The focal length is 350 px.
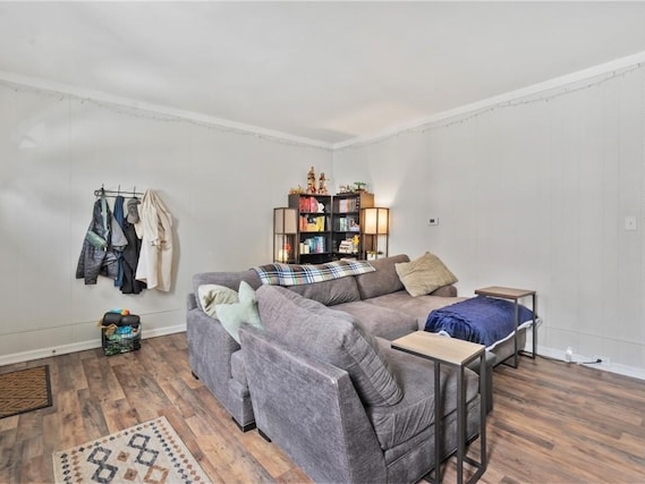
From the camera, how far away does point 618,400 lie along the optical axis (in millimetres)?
2602

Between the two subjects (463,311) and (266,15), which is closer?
(266,15)

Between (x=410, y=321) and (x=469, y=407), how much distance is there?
4.50ft

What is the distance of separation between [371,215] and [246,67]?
2.64 meters

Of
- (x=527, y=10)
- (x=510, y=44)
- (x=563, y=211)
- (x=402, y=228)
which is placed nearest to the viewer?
(x=527, y=10)

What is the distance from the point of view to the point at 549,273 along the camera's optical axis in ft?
11.5

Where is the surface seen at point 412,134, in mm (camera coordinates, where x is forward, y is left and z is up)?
(4739, -1212, 1462)

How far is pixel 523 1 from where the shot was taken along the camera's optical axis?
2.28 meters

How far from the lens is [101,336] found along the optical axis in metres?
3.70

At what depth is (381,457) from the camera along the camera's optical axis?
1512 mm

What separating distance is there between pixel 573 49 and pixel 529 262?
1.94m

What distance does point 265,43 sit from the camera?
272cm

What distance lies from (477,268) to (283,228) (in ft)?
8.62

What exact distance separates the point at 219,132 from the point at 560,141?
3910mm

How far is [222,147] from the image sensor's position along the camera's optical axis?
466cm

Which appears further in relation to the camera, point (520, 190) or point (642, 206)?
point (520, 190)

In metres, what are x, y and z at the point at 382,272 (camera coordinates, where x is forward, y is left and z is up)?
(4.11, -0.70, -0.36)

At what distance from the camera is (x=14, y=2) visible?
2.24 metres

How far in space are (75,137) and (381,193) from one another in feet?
12.6

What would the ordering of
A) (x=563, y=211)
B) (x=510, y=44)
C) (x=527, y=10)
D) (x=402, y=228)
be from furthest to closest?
(x=402, y=228), (x=563, y=211), (x=510, y=44), (x=527, y=10)

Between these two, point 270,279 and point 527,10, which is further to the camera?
point 270,279

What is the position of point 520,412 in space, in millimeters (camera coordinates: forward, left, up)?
(2428, -1370, -1177)

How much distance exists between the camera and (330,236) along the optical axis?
5.57 m
